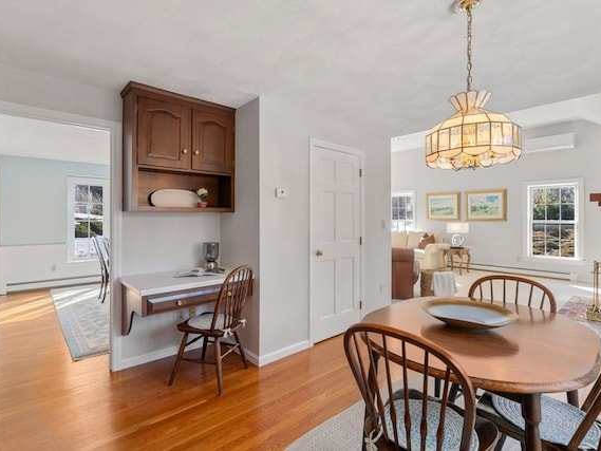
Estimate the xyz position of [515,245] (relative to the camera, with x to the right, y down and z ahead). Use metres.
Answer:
(4.77, 0.44, 7.14)

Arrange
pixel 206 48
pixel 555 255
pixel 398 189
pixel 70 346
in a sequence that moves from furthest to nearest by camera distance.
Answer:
pixel 398 189
pixel 555 255
pixel 70 346
pixel 206 48

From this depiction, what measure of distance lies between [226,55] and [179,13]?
1.51 ft

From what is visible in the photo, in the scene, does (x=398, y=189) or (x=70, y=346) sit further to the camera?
(x=398, y=189)

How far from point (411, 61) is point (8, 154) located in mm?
6237

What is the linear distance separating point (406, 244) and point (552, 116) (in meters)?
3.96

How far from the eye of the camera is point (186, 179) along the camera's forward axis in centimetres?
309

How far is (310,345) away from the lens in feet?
10.4

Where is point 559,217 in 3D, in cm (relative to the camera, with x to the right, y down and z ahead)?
(531, -17, 662)

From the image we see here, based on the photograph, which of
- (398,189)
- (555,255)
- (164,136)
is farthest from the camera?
(398,189)

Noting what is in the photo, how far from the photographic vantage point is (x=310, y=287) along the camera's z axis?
317 cm

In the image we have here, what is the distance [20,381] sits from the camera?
2486 millimetres

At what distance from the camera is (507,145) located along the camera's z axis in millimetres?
1595

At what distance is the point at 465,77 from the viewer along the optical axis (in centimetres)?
243

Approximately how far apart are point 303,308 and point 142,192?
184 centimetres

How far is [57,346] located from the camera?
10.4 ft

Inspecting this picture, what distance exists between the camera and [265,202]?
2.81 meters

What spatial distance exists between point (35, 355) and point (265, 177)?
2.69 m

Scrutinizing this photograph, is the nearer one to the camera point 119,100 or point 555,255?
point 119,100

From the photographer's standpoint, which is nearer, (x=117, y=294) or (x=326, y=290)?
(x=117, y=294)

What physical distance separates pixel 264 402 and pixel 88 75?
2680 millimetres

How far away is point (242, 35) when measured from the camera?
188 centimetres

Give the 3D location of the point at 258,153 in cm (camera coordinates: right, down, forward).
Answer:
(-37, -62, 279)
